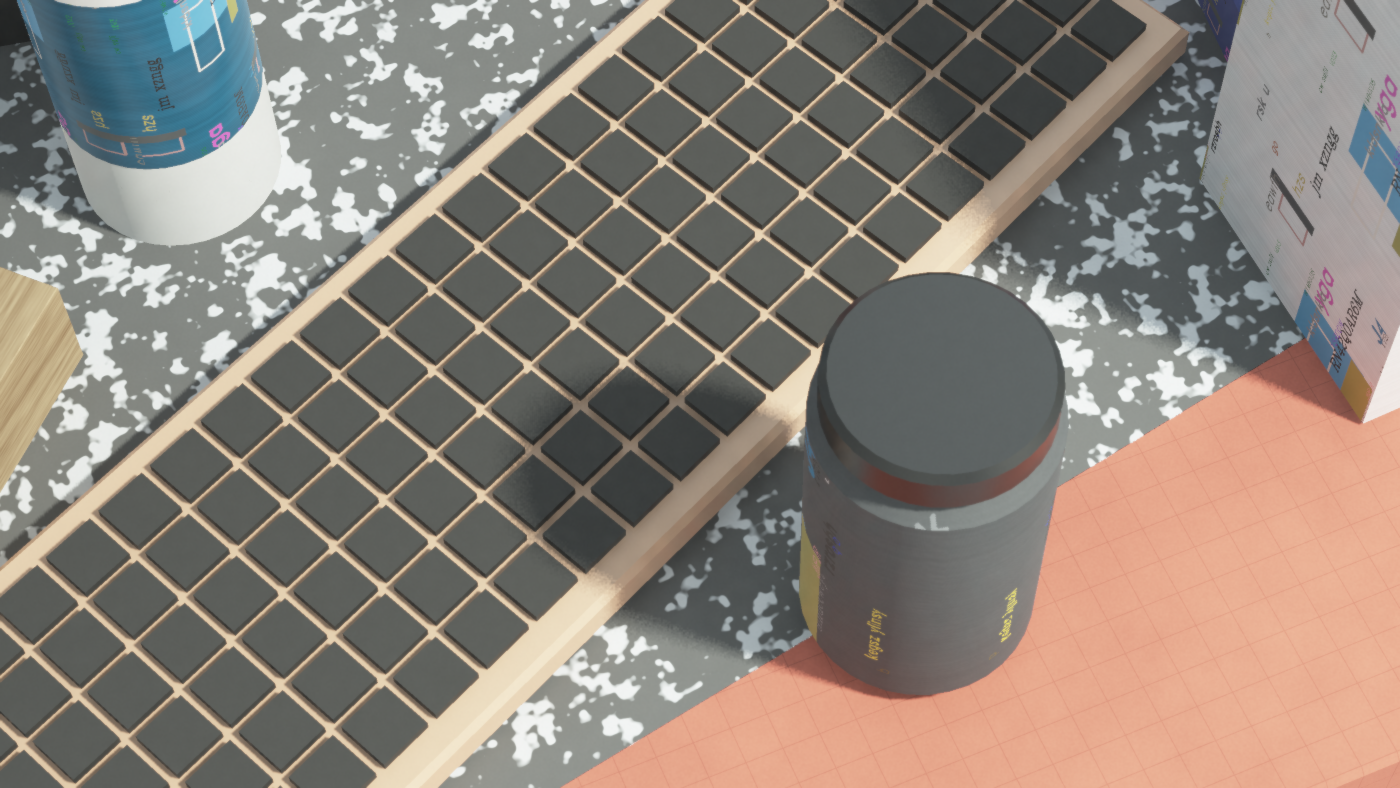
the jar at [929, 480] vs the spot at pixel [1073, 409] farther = spot at pixel [1073, 409]
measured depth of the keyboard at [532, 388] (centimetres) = 82.1
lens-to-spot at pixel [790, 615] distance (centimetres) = 80.4
